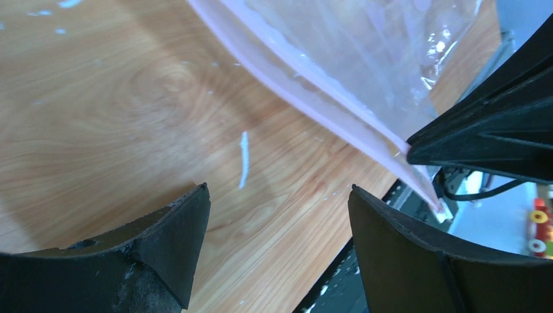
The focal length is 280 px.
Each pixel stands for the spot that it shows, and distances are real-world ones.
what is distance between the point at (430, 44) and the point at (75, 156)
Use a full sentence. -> As the crow flies, the point at (430, 44) to the point at (75, 156) is 13.9 in.
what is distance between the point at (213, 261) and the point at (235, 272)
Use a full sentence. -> As the crow flies, the point at (213, 261) to the point at (235, 272) is 0.7 in.
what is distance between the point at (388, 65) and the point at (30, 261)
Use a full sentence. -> As the crow flies, the point at (388, 65) to the point at (30, 261) is 11.2 in.
